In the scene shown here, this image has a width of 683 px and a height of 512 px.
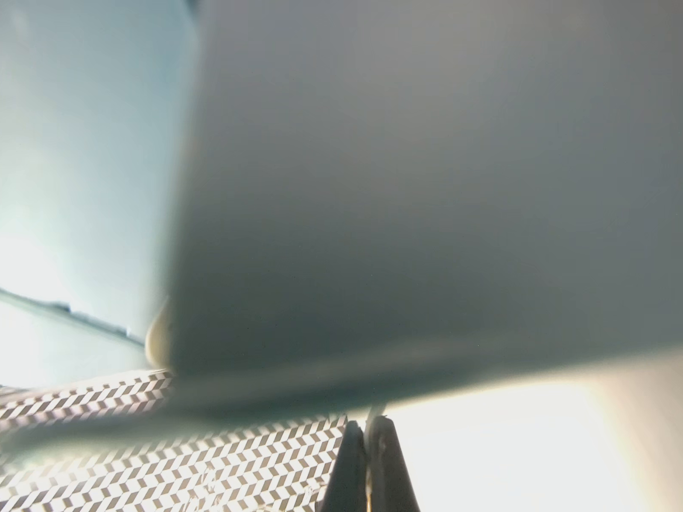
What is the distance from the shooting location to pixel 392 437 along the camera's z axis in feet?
0.256

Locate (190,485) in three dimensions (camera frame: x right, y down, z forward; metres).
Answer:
(-0.046, 0.065, 0.085)

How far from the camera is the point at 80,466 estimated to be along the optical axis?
0.085 m

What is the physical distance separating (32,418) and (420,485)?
13.5 cm

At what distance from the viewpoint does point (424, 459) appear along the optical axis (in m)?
0.081

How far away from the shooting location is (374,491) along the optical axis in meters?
0.063

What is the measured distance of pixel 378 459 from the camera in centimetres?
7.1

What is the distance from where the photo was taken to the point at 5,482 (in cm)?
8.4

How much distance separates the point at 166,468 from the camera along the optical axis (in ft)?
0.279

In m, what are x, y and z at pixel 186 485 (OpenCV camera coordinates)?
(-0.047, 0.065, 0.085)

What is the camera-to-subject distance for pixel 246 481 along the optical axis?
8.5cm

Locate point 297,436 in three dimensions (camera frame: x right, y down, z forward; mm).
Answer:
(-13, 52, 86)

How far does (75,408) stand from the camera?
0.089 meters
